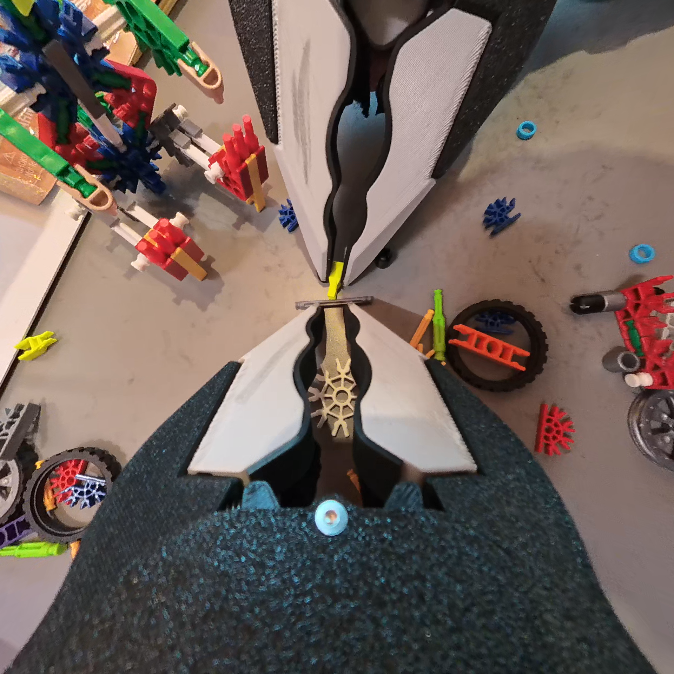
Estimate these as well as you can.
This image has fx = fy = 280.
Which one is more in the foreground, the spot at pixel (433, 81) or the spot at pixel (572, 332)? spot at pixel (433, 81)
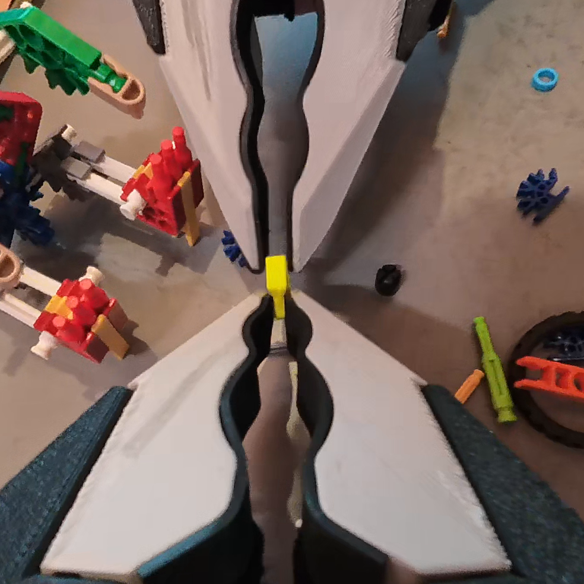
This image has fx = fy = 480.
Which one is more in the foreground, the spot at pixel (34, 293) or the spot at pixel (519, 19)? spot at pixel (34, 293)
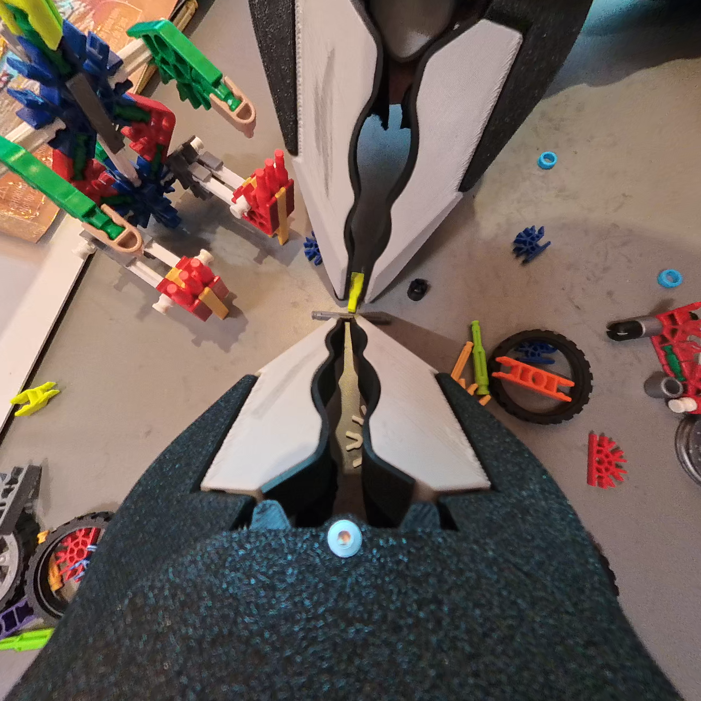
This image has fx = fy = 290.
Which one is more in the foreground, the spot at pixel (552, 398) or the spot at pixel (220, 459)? spot at pixel (220, 459)
